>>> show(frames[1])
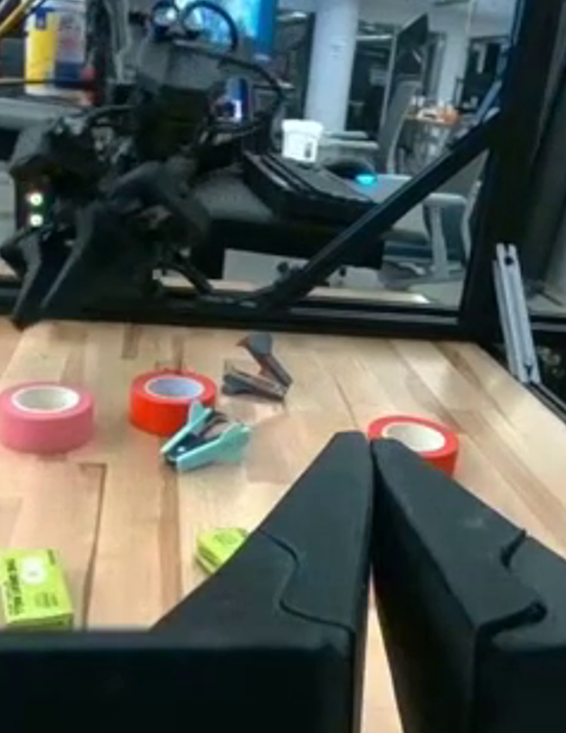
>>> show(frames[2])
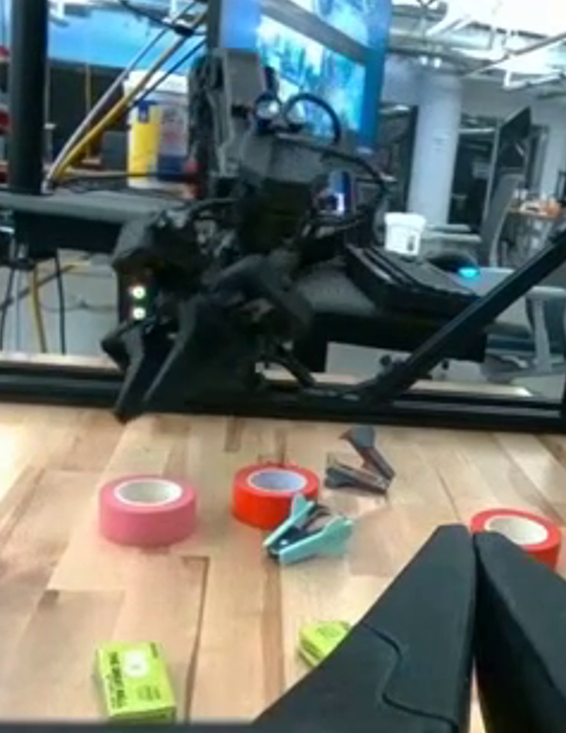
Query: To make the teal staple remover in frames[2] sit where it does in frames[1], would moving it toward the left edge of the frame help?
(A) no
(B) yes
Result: B
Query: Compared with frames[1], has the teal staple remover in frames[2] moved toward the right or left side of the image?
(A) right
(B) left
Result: A
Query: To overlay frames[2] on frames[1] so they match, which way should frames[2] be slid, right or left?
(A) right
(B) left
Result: B
